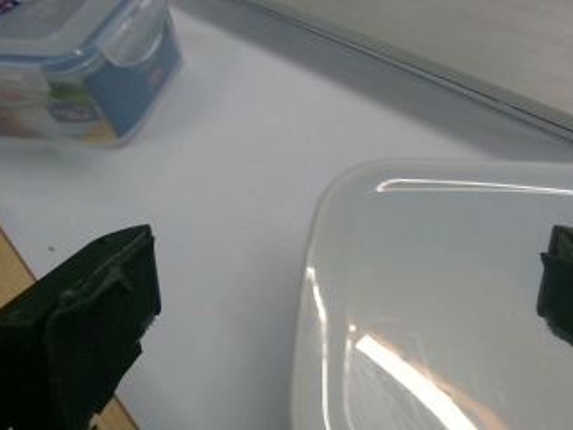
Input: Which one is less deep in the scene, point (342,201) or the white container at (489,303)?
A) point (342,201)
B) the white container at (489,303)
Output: B
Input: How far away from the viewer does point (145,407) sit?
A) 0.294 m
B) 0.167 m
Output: B
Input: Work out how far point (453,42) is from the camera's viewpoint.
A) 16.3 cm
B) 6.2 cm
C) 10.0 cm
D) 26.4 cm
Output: D
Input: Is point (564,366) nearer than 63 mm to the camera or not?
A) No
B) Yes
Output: A
